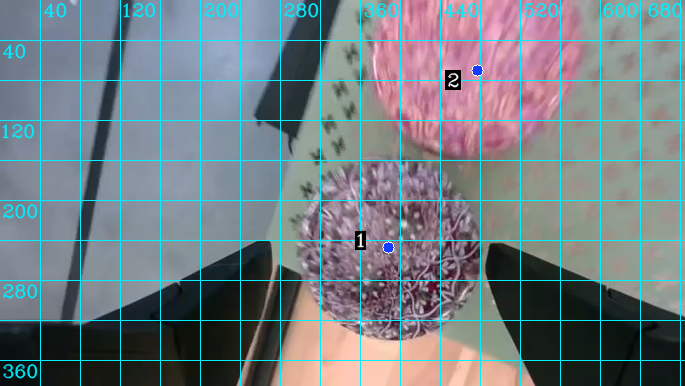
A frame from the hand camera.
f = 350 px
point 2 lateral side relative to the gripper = right
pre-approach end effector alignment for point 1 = 0.003 m right, 0.005 m up
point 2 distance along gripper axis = 0.009 m
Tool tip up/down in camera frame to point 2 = up
